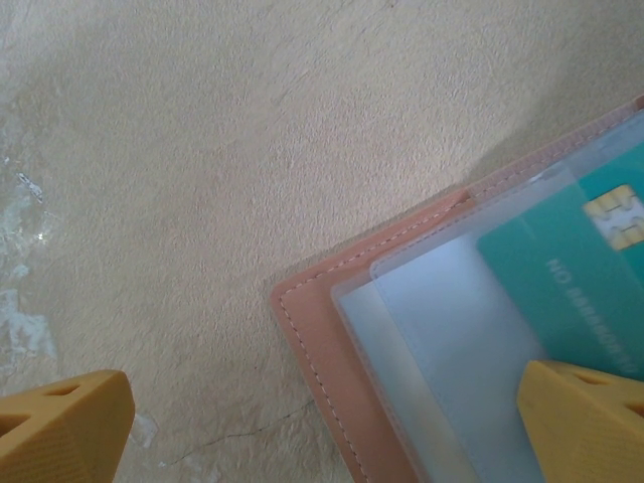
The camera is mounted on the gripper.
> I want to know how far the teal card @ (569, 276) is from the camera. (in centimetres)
8.6 centimetres
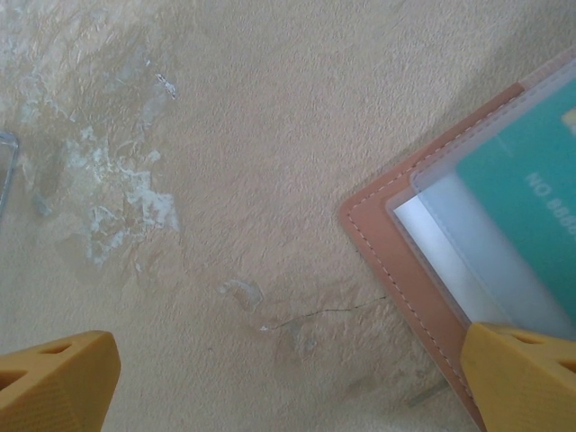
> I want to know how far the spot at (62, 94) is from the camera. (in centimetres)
13.8 centimetres
